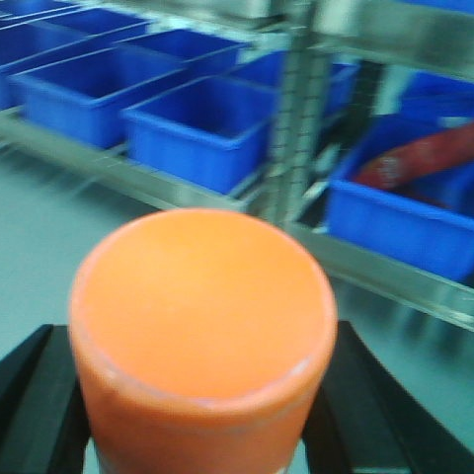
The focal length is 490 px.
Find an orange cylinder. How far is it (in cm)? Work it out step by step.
Location: (203, 327)
Opposite edges: (70, 341), (335, 341)
Size in the image = 335 − 70 = 265 px
Actual size ≈ 4.6 cm
Distance = focal length × actual size / size in the image = 490 × 4.6 / 265 = 8.5 cm
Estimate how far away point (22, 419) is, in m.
0.09
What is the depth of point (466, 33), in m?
0.79
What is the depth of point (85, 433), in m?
0.10
